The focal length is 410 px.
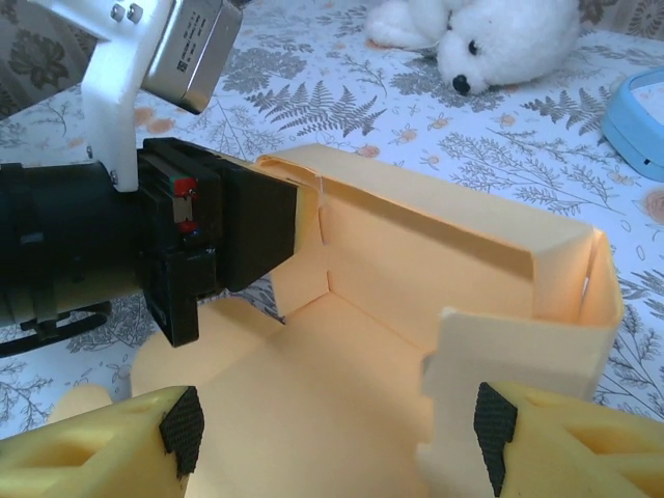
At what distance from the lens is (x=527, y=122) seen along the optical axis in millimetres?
374

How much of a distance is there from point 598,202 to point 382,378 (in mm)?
218

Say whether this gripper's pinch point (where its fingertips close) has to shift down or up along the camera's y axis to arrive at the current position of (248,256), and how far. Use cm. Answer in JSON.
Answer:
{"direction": "up", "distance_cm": 3.2}

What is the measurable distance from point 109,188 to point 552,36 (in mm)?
369

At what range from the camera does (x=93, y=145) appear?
0.158 metres

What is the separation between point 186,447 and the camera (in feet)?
0.276

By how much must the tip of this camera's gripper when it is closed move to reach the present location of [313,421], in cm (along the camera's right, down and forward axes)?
(-1.2, 5.4, 11.5)

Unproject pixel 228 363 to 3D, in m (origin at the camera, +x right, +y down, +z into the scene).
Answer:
(-0.061, 0.066, 0.233)

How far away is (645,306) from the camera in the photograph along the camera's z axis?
0.246 meters

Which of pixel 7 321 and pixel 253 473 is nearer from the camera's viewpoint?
pixel 7 321

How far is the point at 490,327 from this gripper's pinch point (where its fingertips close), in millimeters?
43

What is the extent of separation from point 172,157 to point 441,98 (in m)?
0.330

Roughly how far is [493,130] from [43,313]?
36.4cm

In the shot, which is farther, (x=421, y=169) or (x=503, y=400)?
(x=421, y=169)

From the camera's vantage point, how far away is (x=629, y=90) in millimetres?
314

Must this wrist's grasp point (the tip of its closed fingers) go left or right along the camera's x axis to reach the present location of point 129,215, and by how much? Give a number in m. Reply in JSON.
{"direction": "left", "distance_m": 0.077}

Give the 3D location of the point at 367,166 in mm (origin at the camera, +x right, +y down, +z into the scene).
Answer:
(15, -37, 183)

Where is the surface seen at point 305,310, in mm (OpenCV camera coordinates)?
(-19, 39, 258)

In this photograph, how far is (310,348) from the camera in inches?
9.39

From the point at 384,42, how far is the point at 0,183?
0.455 metres

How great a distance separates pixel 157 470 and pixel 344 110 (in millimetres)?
390

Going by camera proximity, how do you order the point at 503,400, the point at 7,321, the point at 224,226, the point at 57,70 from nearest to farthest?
the point at 503,400 → the point at 7,321 → the point at 224,226 → the point at 57,70

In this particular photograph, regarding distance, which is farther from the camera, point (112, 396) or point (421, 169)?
point (421, 169)

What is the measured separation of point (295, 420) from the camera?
0.686ft

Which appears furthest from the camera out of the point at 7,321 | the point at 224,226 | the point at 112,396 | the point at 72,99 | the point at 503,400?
the point at 72,99

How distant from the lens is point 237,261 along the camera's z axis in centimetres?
18.5

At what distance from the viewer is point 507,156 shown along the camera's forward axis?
1.135ft
